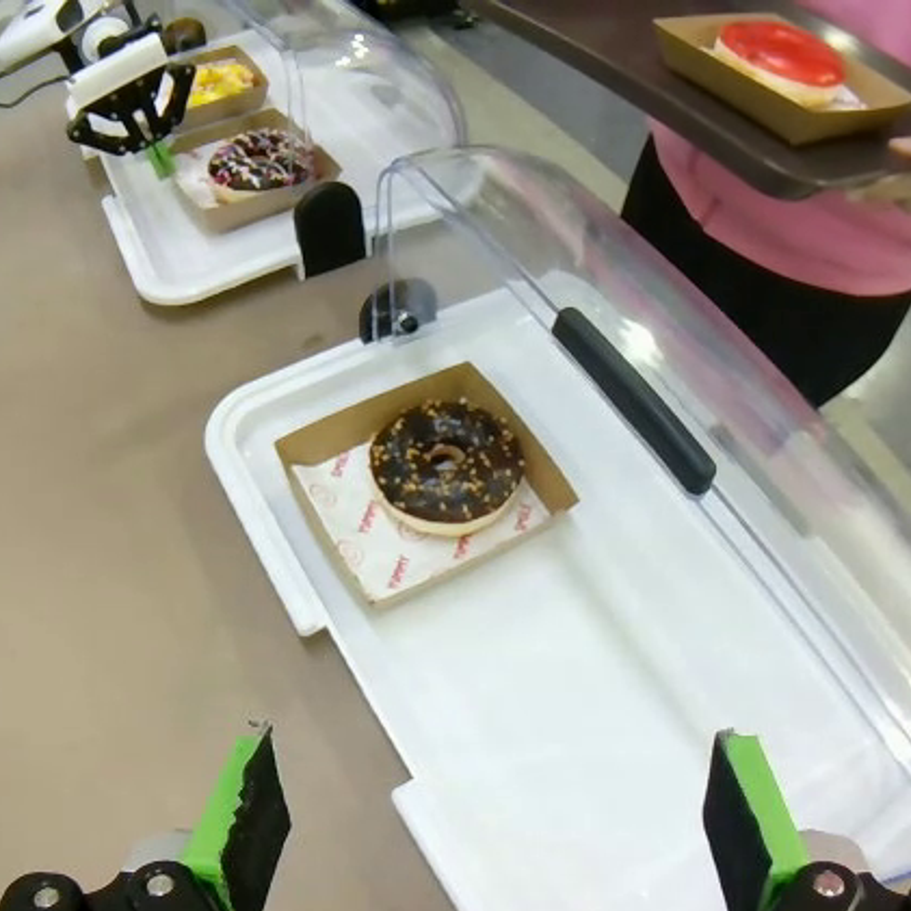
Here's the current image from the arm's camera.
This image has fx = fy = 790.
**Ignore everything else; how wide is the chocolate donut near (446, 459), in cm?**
The breadth of the chocolate donut near (446, 459) is about 9.1 cm.

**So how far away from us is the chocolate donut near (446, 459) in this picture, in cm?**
The chocolate donut near (446, 459) has a depth from the camera of 47.8 cm.

